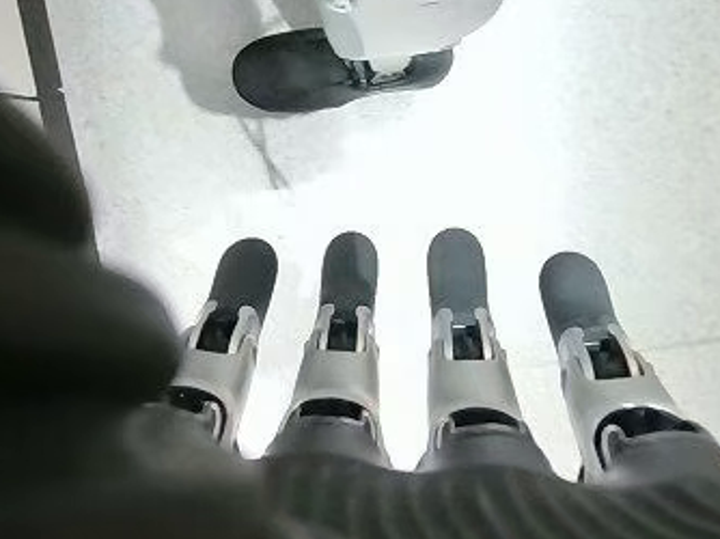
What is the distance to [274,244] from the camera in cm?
51.7

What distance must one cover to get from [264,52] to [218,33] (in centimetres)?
5.2

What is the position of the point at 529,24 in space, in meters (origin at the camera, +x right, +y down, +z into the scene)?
(0.130, -0.188, 0.492)

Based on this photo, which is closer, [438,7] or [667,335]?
[438,7]

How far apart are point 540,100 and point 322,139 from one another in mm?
172

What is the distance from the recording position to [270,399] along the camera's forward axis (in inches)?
21.28

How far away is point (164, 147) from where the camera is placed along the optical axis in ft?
1.643

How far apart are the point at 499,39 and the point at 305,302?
0.843 feet

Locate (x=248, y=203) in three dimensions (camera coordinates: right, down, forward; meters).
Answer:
(-0.089, -0.054, 0.511)

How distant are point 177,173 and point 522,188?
0.275m

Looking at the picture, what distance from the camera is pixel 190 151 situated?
19.76 inches

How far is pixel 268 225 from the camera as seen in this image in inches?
20.23

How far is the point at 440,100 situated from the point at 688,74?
19.0 cm

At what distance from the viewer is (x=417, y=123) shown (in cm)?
50.3

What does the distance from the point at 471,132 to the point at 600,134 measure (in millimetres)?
101

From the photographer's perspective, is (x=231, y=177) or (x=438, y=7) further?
(x=231, y=177)

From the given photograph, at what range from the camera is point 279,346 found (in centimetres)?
53.3

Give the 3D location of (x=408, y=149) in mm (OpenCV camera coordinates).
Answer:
(38, -96, 506)

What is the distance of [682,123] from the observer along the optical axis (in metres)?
0.502

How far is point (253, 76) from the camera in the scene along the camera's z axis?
46.6 cm
